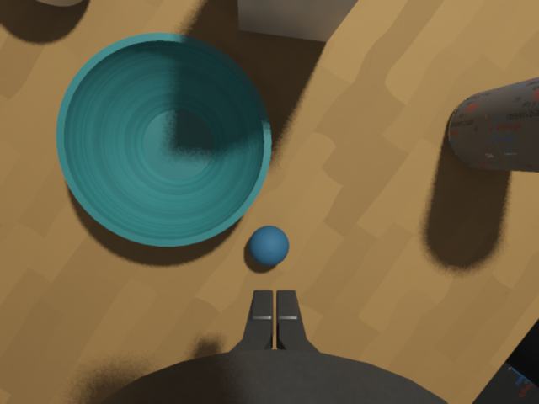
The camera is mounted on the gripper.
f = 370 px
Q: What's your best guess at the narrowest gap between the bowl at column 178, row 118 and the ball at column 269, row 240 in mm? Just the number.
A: 27
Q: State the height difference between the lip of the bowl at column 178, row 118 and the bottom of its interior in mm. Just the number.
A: 40
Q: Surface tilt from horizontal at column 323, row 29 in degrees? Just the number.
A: 90
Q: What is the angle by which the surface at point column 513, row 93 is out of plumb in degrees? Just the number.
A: 0
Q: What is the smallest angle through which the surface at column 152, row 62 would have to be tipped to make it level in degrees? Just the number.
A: 54
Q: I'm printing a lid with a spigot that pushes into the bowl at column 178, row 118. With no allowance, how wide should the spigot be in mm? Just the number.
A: 109
